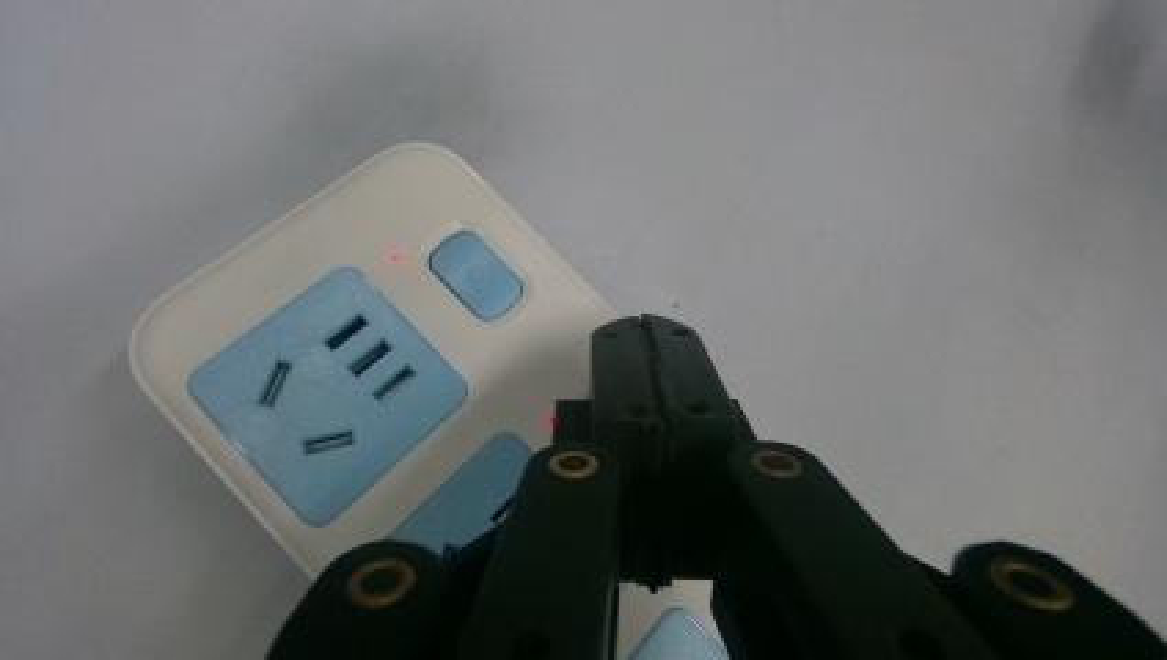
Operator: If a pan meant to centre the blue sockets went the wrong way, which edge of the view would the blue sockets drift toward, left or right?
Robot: left
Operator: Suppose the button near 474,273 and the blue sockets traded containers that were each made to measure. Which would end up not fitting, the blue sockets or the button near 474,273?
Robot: the blue sockets
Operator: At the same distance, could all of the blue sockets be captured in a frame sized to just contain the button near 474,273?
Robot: no
